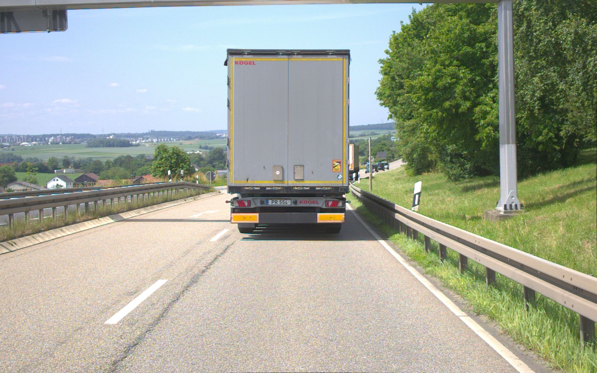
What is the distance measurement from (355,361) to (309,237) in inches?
603

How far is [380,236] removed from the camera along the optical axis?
24.2 meters

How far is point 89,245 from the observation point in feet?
69.9

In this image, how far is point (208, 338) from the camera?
9.75 m

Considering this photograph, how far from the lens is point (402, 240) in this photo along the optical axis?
21.9 meters

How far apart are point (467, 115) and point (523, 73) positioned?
15012 mm

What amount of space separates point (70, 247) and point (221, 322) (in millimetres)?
10622

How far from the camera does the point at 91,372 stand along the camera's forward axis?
26.5 ft

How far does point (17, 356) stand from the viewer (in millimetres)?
8780

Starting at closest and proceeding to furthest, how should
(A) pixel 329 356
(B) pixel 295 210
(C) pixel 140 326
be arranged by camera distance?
1. (A) pixel 329 356
2. (C) pixel 140 326
3. (B) pixel 295 210

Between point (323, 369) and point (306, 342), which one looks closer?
point (323, 369)

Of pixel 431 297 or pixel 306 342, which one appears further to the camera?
pixel 431 297

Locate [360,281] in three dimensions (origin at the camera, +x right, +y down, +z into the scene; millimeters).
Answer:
(881, 1351, 14644)

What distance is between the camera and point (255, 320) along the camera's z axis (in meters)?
10.8

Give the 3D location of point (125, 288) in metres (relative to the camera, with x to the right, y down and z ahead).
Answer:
(-2.20, 1.35, 13.72)

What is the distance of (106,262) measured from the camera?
1741cm

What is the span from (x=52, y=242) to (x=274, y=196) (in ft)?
17.9

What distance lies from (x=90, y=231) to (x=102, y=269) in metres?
9.68

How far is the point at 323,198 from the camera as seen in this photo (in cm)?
2462

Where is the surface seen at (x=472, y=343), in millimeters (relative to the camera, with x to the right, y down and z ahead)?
(1552, 1408, 9421)

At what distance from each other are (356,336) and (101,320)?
2756 millimetres

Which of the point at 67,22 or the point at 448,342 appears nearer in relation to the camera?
the point at 448,342

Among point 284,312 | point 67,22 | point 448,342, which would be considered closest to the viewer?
point 448,342
